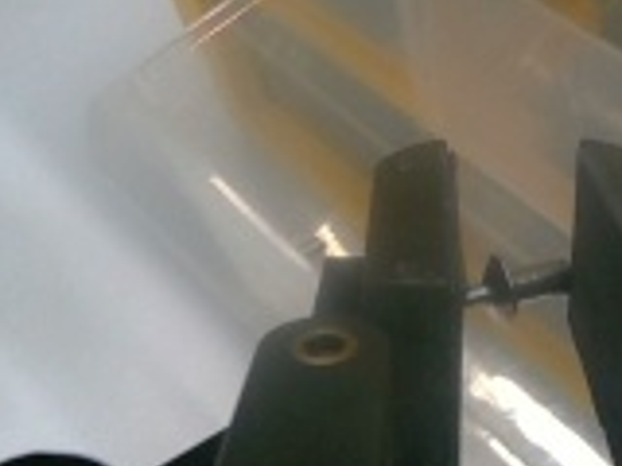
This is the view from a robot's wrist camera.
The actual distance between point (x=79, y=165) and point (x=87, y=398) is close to 11.7 centimetres.
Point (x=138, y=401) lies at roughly 34.6 centimetres from the camera.
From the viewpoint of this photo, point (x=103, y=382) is 35.4 centimetres away.
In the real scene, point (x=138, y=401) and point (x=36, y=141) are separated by 15.0 centimetres, point to point.
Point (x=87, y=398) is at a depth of 35.1 centimetres.
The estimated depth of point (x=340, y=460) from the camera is 6.0 centimetres.
